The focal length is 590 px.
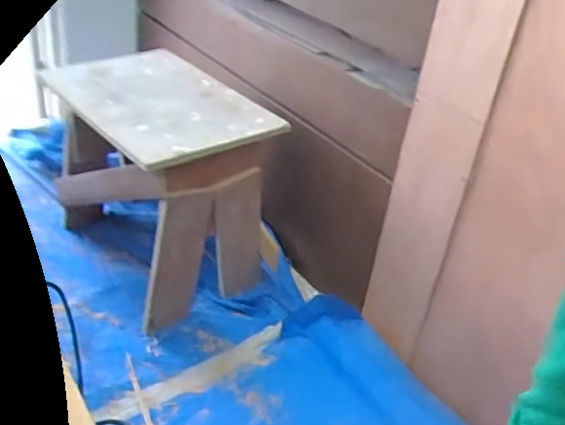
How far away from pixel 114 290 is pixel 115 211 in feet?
1.180

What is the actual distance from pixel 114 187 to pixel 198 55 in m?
0.690

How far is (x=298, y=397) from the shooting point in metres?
1.401

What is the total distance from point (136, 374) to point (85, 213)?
56.6cm

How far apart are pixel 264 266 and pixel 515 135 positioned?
2.586ft

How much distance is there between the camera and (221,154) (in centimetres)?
137.4

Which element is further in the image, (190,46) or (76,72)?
(190,46)

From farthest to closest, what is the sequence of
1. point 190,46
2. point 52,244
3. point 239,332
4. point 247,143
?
point 190,46 → point 52,244 → point 239,332 → point 247,143

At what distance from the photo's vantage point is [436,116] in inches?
46.14

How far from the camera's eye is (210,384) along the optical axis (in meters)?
1.416

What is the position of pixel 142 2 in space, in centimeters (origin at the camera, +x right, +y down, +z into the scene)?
(-49.4, -74.2, 207.6)

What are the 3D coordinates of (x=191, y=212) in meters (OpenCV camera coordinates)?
(-0.221, -0.001, 1.425)

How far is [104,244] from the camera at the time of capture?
5.763ft

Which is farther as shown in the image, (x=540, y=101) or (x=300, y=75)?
(x=300, y=75)

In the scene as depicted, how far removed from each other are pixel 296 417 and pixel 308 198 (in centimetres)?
58.7

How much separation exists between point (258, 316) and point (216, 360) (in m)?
0.171

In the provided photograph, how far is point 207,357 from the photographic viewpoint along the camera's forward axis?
1493 millimetres

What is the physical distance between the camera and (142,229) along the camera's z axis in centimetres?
185.8

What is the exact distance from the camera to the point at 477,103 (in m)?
1.190

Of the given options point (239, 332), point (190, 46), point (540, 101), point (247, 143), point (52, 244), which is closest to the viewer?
point (540, 101)

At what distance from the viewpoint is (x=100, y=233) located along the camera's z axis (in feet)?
5.853

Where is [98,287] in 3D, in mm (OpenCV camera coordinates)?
(-504, 204, 1611)

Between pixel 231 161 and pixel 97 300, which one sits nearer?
pixel 231 161
